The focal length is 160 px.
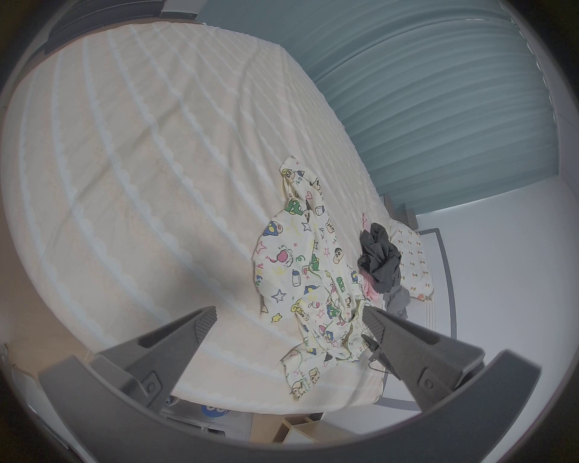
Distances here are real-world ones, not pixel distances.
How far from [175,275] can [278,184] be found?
0.902ft

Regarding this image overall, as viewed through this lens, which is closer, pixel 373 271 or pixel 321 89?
pixel 373 271

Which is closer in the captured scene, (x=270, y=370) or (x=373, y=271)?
(x=270, y=370)

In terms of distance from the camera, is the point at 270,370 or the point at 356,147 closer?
the point at 270,370

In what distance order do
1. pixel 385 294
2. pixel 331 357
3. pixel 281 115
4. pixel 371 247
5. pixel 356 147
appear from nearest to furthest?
1. pixel 331 357
2. pixel 281 115
3. pixel 371 247
4. pixel 385 294
5. pixel 356 147

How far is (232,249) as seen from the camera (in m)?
0.244

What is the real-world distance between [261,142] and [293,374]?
531 millimetres

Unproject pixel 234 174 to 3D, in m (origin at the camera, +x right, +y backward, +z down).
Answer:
(-0.100, -0.272, -0.106)

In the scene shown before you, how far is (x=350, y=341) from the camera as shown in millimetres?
401

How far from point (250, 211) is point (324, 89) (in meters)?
1.415

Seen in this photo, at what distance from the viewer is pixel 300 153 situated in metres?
0.447

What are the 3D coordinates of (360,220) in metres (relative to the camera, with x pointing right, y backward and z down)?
(0.342, -0.703, -0.053)

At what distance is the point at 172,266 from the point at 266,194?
21.8 centimetres

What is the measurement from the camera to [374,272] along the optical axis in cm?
51.8

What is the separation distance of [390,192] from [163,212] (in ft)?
6.271

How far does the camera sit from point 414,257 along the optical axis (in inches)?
39.83

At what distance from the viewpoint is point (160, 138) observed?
0.181 m

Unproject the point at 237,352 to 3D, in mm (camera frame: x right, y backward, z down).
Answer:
(-81, -205, 193)

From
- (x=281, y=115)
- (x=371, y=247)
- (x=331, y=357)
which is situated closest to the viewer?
(x=331, y=357)

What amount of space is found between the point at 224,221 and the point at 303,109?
62.1cm

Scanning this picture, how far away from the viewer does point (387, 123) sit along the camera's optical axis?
1.006 metres

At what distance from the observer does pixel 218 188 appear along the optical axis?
0.245 m

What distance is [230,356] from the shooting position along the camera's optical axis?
19.6 centimetres
